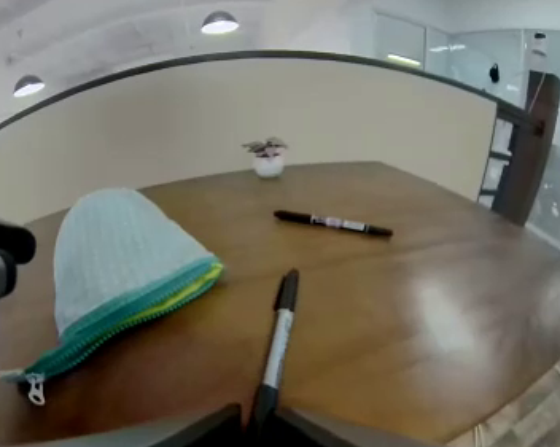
Q: At which pixel can you see a black pen, and how far away, in centimeters? If something is missing from the image, reply skip.
A: [280, 336], 13.5 cm
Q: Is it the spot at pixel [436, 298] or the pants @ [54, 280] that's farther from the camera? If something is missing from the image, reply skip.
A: skip
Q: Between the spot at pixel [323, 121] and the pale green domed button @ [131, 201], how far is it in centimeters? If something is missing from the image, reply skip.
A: skip
